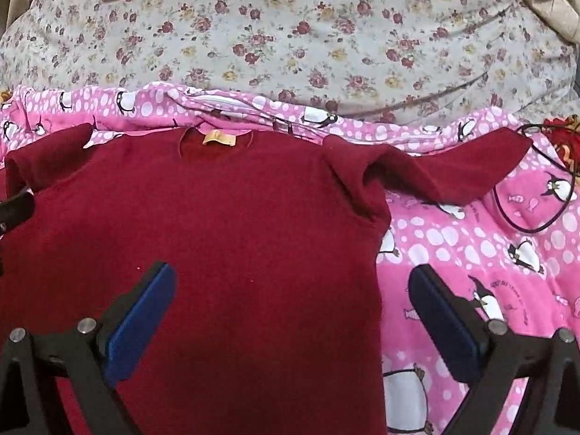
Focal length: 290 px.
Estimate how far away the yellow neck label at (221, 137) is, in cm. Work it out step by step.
Real span ~ 4.6 cm
Opposite edges: (204, 136), (236, 138)
Span in pixels = sqrt((236 - 204)**2 + (138 - 136)**2) = 32 px
Distance from the camera = focal length * real span / span in pixels = 290 * 4.6 / 32 = 41.7 cm
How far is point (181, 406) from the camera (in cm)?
10.8
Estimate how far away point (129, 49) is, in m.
0.452
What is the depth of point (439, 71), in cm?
40.5
